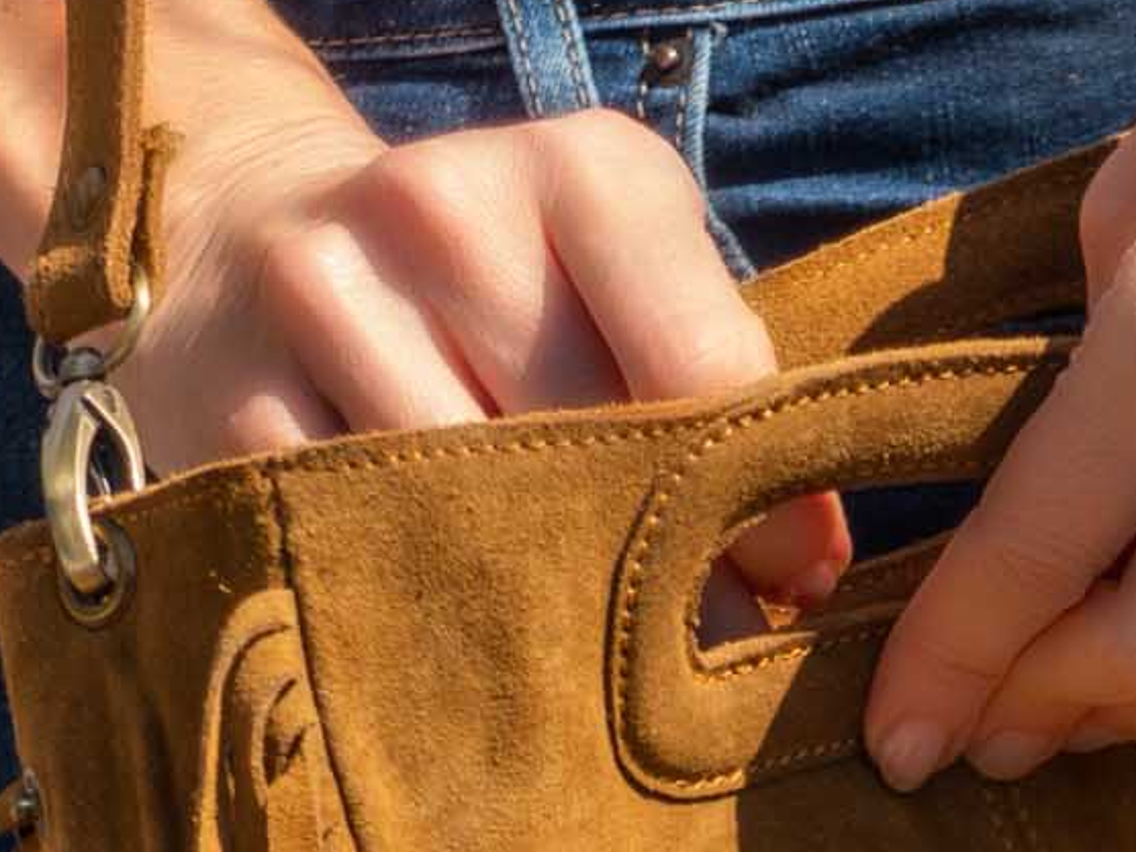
(1) Roughly how long would you say the metal ring hardware is in cm? Return JSON.
Solution: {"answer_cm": 4.1}
(2) Work out how far the metal ring hardware is from the camera's viewpoint. I need it in cm. Return JSON.
Solution: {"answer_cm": 95.5}
(3) Not the length, the width: how wide is the metal ring hardware in cm? Return JSON.
Solution: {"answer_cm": 1.5}
